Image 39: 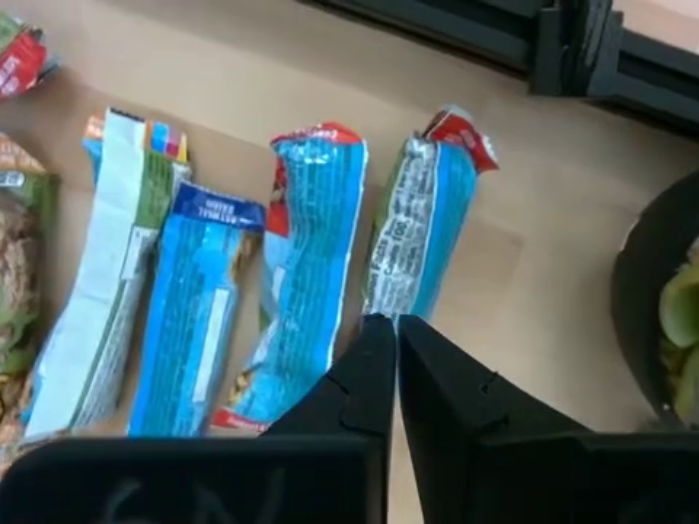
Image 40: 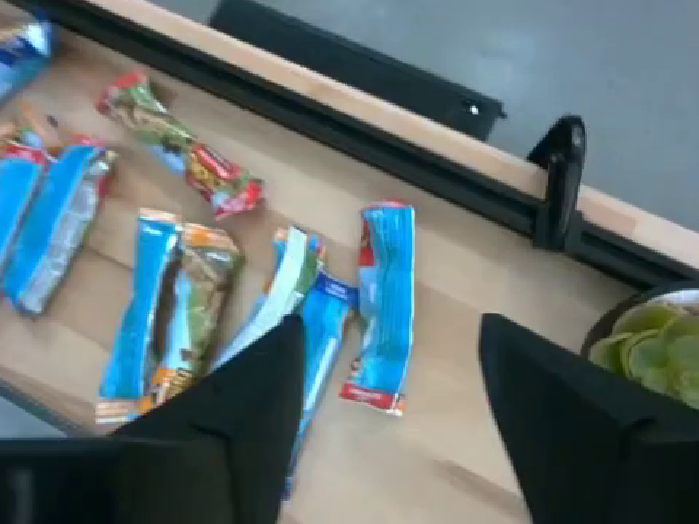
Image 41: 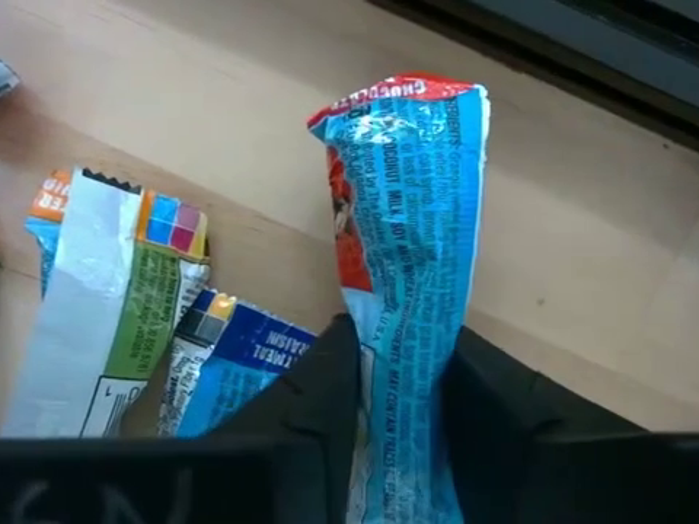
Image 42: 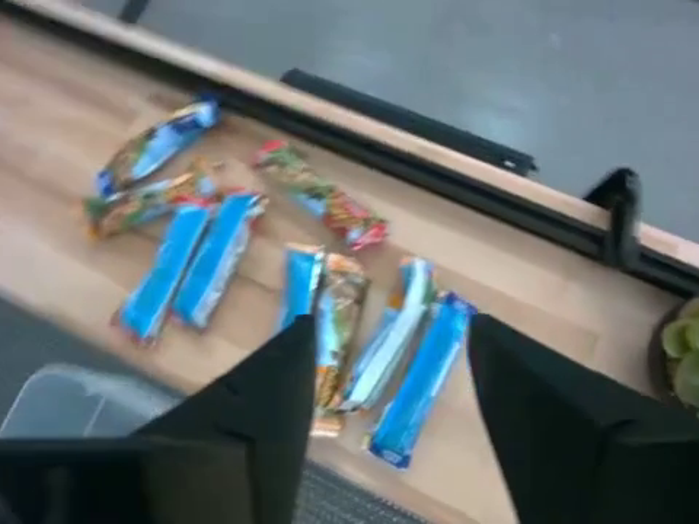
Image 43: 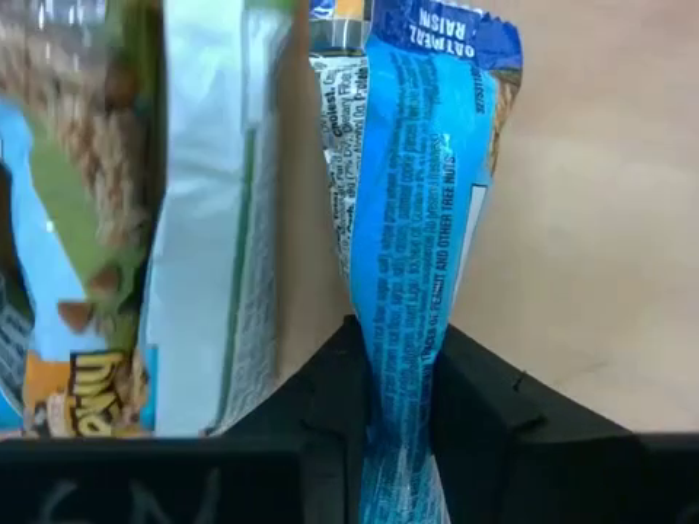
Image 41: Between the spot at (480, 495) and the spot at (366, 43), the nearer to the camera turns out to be the spot at (480, 495).
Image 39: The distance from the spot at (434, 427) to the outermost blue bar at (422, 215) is 9 centimeters.
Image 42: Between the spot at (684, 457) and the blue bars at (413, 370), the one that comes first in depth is the spot at (684, 457).
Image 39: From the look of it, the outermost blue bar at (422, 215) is 15 centimeters from the camera.
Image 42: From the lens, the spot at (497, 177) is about 38 centimeters away.
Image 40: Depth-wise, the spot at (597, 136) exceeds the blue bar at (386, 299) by 80 centimeters.
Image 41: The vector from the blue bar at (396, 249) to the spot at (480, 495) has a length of 4 centimeters.
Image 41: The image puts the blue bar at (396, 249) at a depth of 8 centimeters.
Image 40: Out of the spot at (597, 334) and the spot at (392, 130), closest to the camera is the spot at (597, 334).
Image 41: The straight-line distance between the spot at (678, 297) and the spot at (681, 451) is 8 centimeters.
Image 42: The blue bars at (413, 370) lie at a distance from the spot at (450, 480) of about 9 centimeters.
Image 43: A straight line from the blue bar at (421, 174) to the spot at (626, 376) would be 8 centimeters long.
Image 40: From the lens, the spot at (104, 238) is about 32 centimeters away.
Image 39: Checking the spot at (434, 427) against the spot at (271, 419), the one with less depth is the spot at (434, 427).
